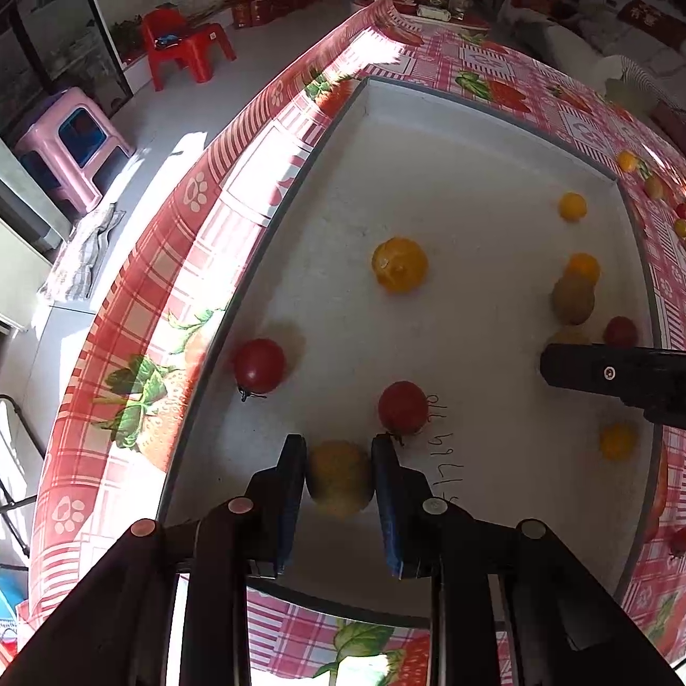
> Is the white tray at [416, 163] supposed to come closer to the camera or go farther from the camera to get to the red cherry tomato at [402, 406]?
closer
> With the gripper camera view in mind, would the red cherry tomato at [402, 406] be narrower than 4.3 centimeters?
yes
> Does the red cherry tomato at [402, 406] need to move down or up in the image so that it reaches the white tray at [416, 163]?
up
